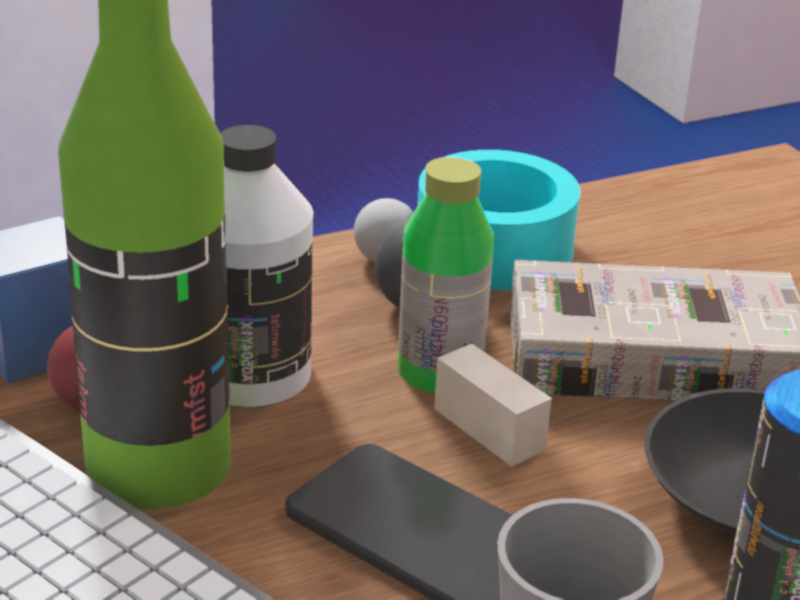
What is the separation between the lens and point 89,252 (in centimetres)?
69.6

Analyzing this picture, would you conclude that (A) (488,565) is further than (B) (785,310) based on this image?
No

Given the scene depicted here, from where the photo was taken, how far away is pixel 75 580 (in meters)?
0.70

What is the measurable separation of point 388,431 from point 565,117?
1.89 meters

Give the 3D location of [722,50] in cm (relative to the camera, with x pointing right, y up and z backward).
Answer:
(55.6, 43.0, -260.6)

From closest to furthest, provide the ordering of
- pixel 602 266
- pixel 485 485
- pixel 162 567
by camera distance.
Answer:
pixel 162 567
pixel 485 485
pixel 602 266

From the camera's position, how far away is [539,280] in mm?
904

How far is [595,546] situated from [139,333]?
0.23m

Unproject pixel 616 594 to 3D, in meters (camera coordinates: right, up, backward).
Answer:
(0.093, -0.127, -0.653)

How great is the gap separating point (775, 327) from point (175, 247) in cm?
36.6

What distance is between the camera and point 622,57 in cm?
277.7

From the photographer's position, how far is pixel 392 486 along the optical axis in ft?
2.55

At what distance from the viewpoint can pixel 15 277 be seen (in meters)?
0.82

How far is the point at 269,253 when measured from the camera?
0.80 metres

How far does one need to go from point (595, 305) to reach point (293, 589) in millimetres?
267

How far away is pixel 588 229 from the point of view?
104.0cm

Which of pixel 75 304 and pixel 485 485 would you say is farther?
pixel 485 485
